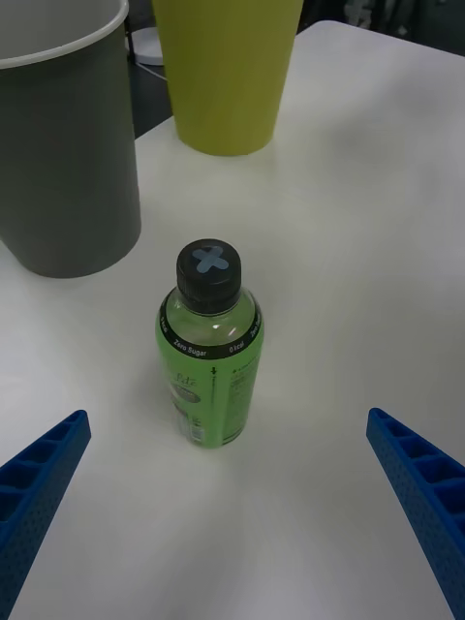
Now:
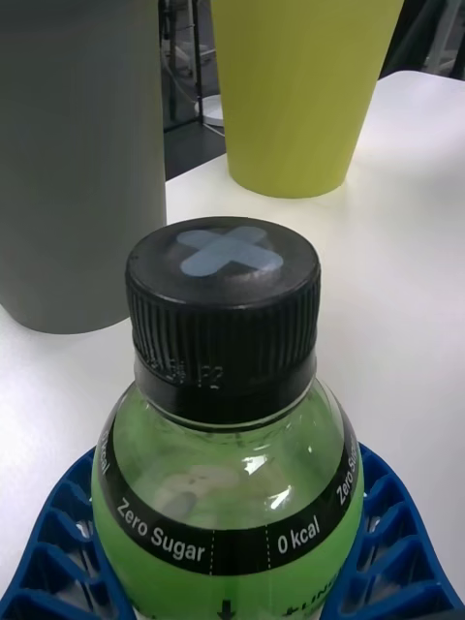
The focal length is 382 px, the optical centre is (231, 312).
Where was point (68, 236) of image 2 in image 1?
[77, 204]
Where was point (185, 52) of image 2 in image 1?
out of view
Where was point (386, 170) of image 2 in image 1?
[305, 125]
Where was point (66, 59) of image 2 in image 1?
[77, 91]
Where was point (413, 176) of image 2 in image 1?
[326, 129]
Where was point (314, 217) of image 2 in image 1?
[249, 170]
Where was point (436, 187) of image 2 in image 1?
[343, 138]
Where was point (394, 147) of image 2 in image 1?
[312, 102]
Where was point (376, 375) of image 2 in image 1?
[295, 282]
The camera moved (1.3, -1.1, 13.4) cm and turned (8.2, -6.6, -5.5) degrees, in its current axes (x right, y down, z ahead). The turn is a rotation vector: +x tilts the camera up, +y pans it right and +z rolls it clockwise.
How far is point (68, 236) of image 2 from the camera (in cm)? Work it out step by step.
In image 1: (77, 204)
Lens distortion: small
Without the rotation = (77, 204) rotated by (-8.2, 6.6, 5.5) degrees = (138, 253)
Parallax in x = 138 - 68 = 70 px
Pixels from centre = 138 - 231 = -93 px
Depth = (focal length * move right - pixels from centre * move ahead) / parallax = (382 * 1.3 - (-93) * 13.4) / 70 = (496.6 - (-1246.2)) / 70 = 1742.8 / 70 = 24.9 cm
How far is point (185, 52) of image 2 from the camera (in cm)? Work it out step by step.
In image 1: out of view, so can't triangulate
Depth by eye ~ 281.4 cm
